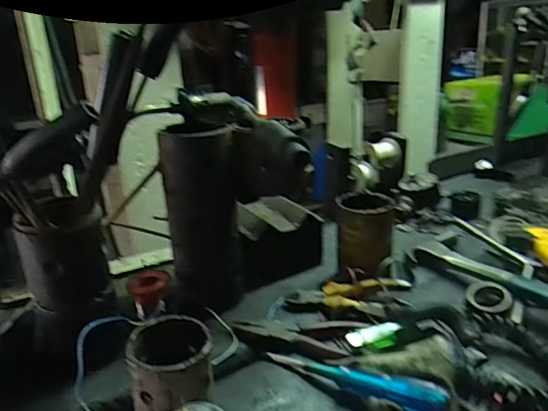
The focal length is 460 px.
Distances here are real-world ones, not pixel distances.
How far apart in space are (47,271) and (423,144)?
0.952 m

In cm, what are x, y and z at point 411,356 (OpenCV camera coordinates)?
(13.5, 14.8, 45.2)

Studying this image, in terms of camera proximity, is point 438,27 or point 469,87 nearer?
point 438,27

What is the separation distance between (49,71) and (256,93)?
1.823ft

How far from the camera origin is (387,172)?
90.6 cm

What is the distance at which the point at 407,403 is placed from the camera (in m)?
0.422

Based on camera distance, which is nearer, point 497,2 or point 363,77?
point 363,77

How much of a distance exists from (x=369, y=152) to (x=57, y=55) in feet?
1.751

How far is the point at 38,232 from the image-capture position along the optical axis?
42.6 cm

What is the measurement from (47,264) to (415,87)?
93.9cm

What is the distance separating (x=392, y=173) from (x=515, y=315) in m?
0.413

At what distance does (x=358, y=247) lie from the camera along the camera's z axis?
24.10 inches

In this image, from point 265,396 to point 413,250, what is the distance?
0.317 metres

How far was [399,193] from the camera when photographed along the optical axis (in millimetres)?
861

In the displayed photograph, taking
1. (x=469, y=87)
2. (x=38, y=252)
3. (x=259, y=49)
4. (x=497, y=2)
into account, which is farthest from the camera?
(x=497, y=2)

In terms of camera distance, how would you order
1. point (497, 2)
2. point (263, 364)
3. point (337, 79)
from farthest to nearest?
point (497, 2) > point (337, 79) > point (263, 364)

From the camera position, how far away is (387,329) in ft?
1.728

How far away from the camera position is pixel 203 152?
53.1 centimetres

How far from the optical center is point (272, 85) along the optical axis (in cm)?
104.6

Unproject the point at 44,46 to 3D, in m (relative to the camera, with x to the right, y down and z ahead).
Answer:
(-0.275, -0.190, 0.544)

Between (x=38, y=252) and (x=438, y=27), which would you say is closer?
(x=38, y=252)

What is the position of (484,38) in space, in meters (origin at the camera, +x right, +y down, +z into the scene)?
(0.923, -0.736, 2.036)

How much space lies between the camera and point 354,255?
2.042 ft
